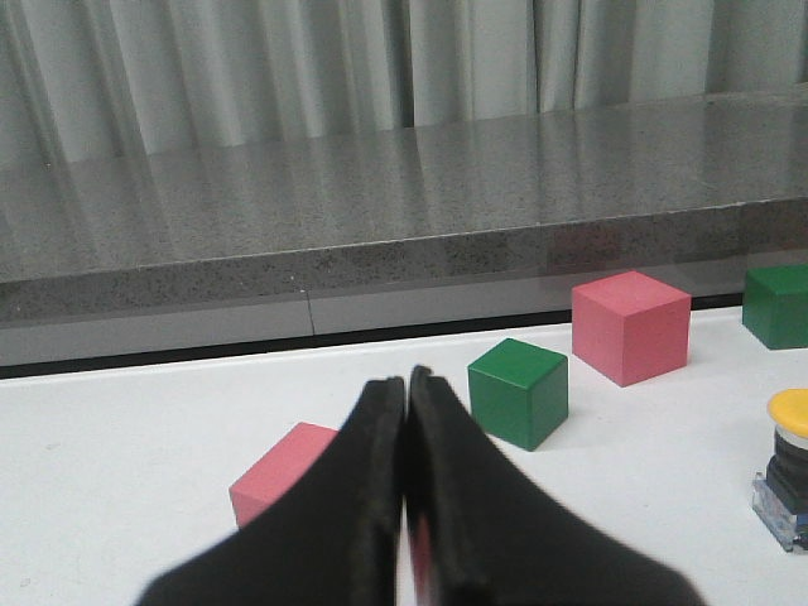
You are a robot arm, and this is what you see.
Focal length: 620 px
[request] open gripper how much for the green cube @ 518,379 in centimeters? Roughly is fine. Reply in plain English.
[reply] Maybe 7 centimetres.
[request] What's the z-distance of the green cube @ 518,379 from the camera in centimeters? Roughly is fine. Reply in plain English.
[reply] Maybe 40 centimetres.
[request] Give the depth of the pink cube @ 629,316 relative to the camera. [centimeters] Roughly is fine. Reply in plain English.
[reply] The depth is 44 centimetres.
